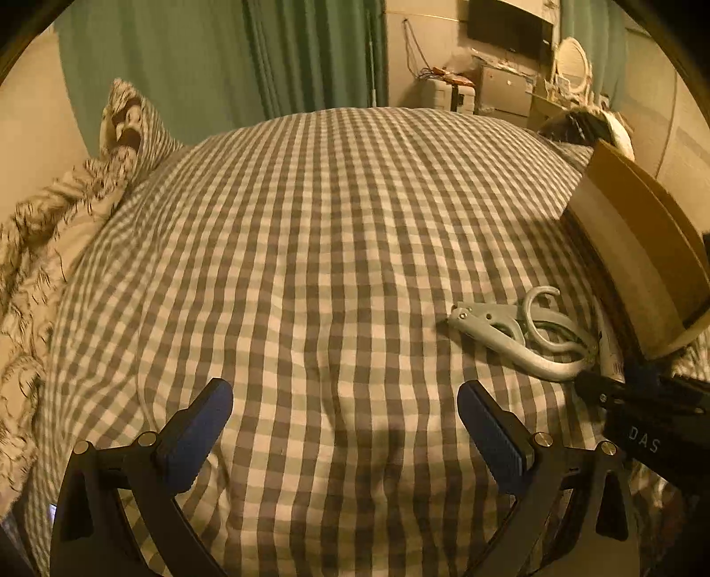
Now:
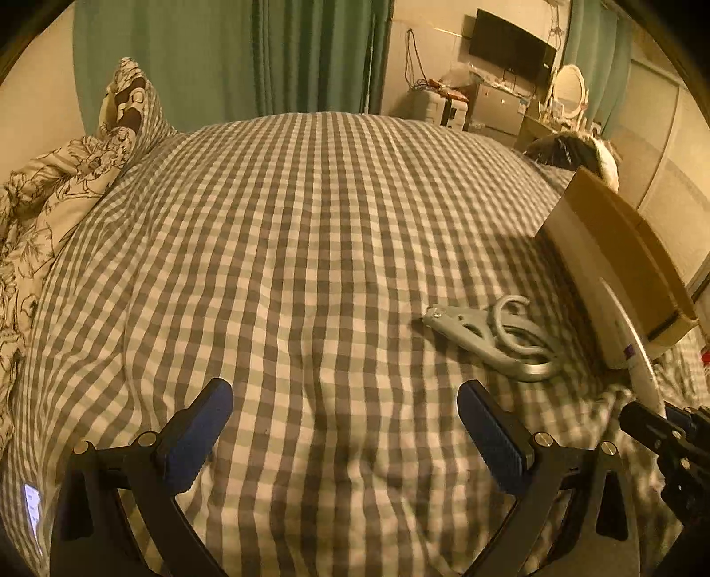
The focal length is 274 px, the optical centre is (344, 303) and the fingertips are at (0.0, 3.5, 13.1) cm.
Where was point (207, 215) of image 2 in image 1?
[213, 226]
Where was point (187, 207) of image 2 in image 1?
[192, 220]
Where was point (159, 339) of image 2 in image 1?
[170, 360]
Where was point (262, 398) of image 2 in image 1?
[277, 417]
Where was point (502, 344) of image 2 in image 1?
[534, 342]
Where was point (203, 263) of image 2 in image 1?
[211, 276]
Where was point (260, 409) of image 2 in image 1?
[275, 429]
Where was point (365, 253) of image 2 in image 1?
[381, 251]
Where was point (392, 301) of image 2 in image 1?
[413, 302]
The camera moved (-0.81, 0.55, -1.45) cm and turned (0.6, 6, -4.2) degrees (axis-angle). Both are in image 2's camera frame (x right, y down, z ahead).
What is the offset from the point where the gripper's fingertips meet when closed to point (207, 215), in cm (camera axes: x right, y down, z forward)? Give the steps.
In image 1: (213, 226)
Lens distortion: too large to triangulate
Depth ≈ 22.9 cm
Right of the camera ≈ -13.1 cm
Down from the camera ≈ -8.4 cm
Offset = (right, down, depth) - fingertips = (-13.1, -8.4, 22.9) - (0.0, 3.5, 13.1) = (-13.1, -11.9, 9.8) cm
Is that point where the fingertips would close? no
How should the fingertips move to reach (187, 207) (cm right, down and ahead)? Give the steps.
In image 1: (192, 220)
Lens distortion: too large to triangulate
Depth ≈ 23.3 cm
Right of the camera ≈ -16.0 cm
Down from the camera ≈ -9.8 cm
Offset = (right, down, depth) - fingertips = (-16.0, -9.8, 23.3) - (0.0, 3.5, 13.1) = (-16.0, -13.3, 10.2) cm
Is that point where the fingertips would close? no
